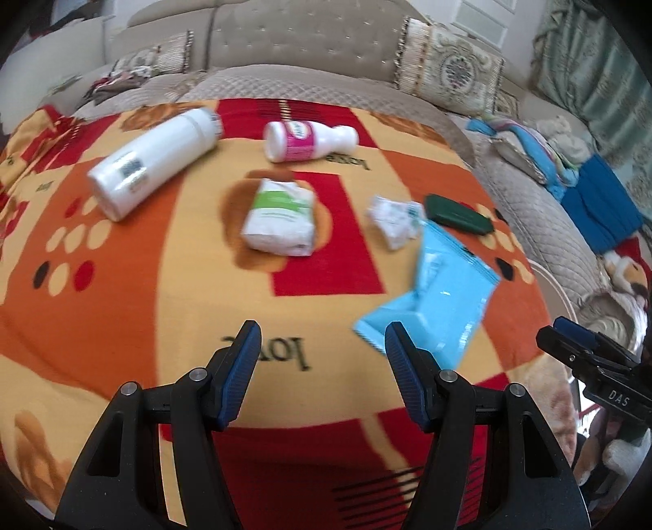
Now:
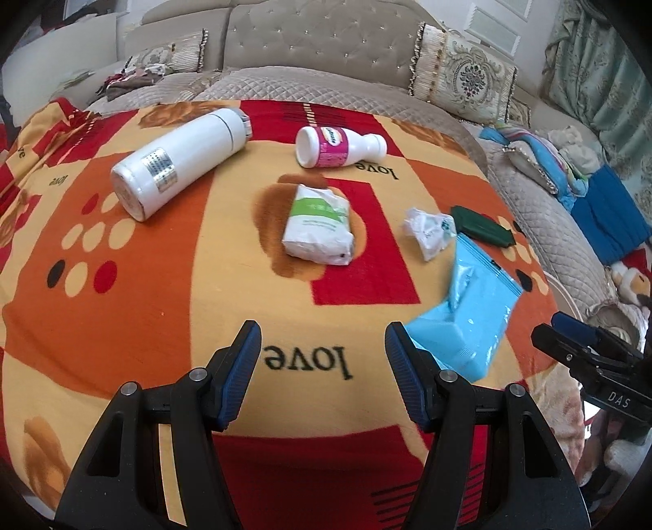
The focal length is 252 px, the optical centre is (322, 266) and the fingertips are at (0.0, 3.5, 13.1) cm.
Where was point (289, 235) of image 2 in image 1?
[249, 228]
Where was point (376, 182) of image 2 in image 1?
[346, 173]
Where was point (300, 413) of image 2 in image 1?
[257, 404]
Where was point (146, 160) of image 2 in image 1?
[118, 163]
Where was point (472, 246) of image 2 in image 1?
[442, 234]
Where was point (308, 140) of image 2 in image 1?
[274, 135]
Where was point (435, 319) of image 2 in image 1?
[399, 308]
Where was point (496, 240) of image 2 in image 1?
[472, 227]
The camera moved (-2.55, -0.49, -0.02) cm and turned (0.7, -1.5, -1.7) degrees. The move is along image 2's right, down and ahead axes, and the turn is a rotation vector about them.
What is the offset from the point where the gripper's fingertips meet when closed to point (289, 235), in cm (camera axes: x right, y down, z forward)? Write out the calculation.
In image 1: (249, 228)
Lens distortion: small
Without the rotation = (249, 228) rotated by (-0.7, 1.5, 1.7) degrees = (257, 229)
Disparity in x = 257 - 289 = -32 px
Pixels from centre = 257 - 322 = -65 px
Depth = (focal length · move right - pixels from centre · move ahead) / disparity = (252 · (-2.55) - (-65) · (-0.02)) / (-32) = (-642.6 - 1.3) / (-32) = -643.9 / (-32) = 20.1 cm
Right of the camera = (x - centre x) · depth / focal length = (289 - 322) · 20.1 / 252 = -2.6 cm
Down from the camera = (y - centre y) · depth / focal length = (235 - 266) · 20.1 / 252 = -2.5 cm
Offset = (right, down, depth) - fingertips = (-2.6, -2.5, 20.1) - (0.0, 3.5, 13.1) = (-2.6, -6.0, 7.0) cm
Would the fingertips close on that exact spot? no
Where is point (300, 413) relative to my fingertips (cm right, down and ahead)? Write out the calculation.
In image 1: (257, 404)
Lens distortion: too large to triangulate
Depth by eye ≈ 13.5 cm
Right of the camera ≈ -1.4 cm
Down from the camera ≈ 9.0 cm
Offset = (right, down, depth) - fingertips = (-1.4, 9.0, 13.5) - (0.0, 3.5, 13.1) = (-1.4, 5.5, 0.4) cm
Would the fingertips close on that exact spot? no
